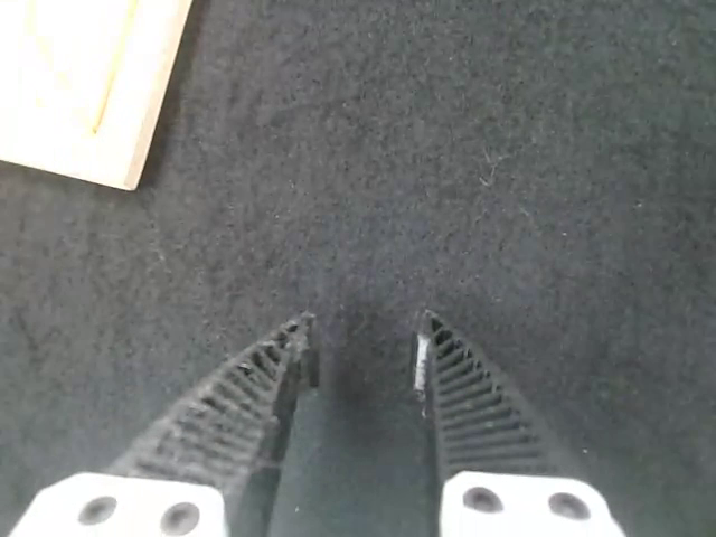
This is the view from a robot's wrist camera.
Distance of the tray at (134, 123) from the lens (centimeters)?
14
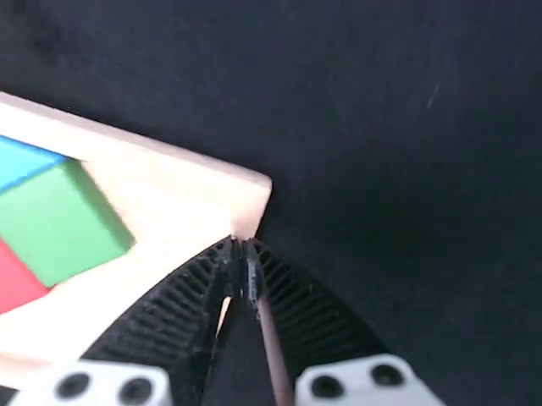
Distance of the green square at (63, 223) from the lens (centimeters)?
12
